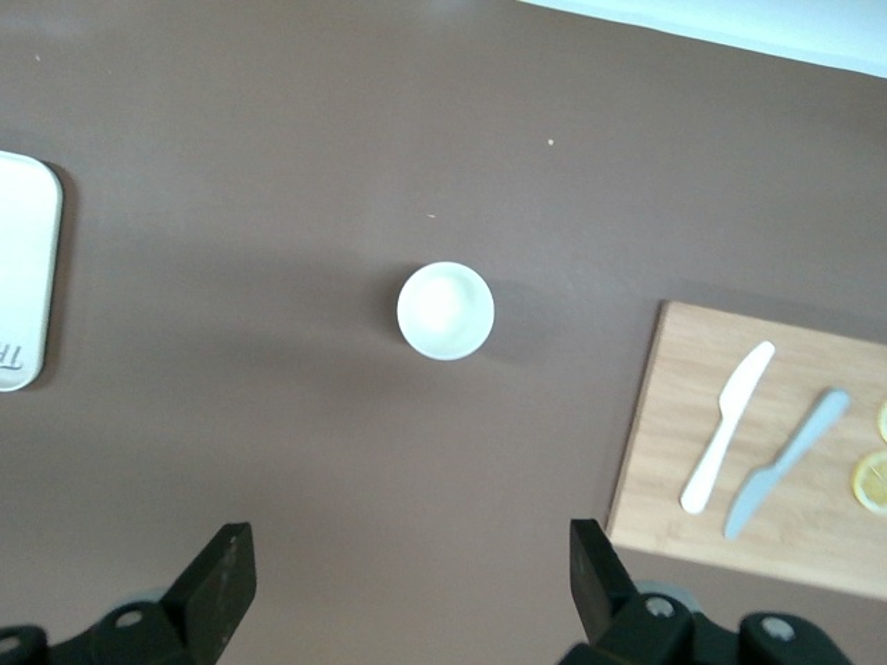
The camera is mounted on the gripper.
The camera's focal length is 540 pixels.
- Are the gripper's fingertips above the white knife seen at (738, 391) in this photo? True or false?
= false
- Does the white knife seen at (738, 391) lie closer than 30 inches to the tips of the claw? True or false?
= true
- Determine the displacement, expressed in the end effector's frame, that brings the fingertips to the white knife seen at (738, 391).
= 11.1 inches to the right, then 1.2 inches down, then 12.8 inches forward
